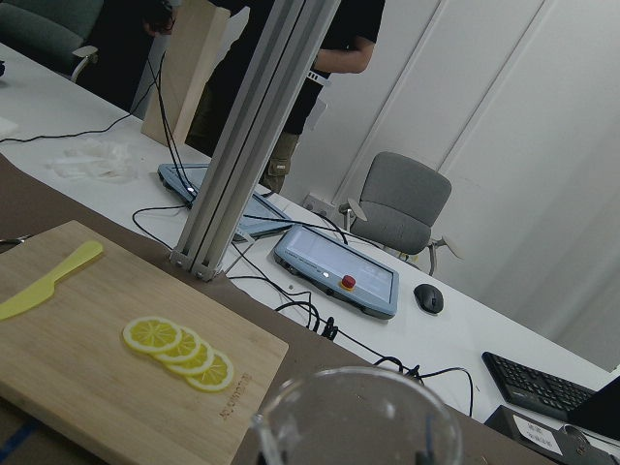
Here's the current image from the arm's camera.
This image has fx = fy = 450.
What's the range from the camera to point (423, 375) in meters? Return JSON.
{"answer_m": 0.85}
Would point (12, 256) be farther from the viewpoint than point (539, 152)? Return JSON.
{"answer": false}
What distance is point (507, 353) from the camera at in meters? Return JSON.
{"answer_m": 1.11}
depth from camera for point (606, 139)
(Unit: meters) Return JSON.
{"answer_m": 2.19}
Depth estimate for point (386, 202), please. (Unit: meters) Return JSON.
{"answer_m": 2.10}
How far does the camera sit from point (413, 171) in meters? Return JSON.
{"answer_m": 2.05}
